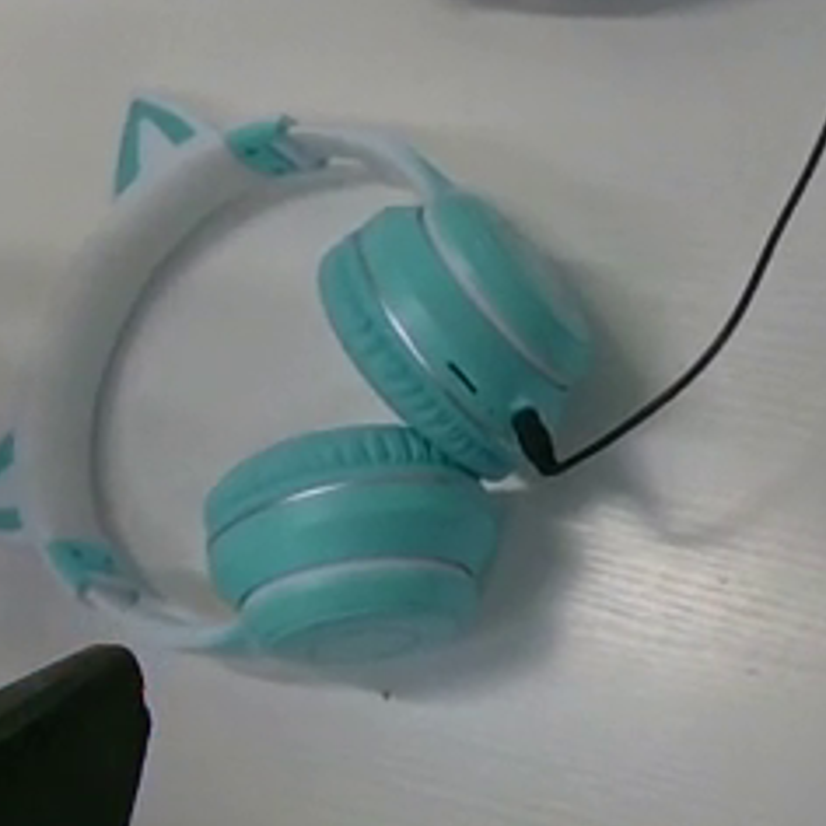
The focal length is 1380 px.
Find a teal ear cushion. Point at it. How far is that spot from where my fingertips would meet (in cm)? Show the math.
Where the fingertips would meet: pixel (529, 681), depth ≈ 14.9 cm
Teal ear cushion: pixel (379, 355), depth ≈ 37.8 cm
Ahead = object depth − fingertip depth = 37.8 − 14.9 = 22.9 cm
Right of the fingertips ≈ -5.0 cm
Down from the fingertips ≈ -6.0 cm
Straight-line distance = √(ahead² + right² + down²) = √(22.9² + (-5.0)² + (-6.0)²) = 24.2 cm
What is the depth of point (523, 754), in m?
0.42
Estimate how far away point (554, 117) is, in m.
0.46
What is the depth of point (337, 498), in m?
0.37
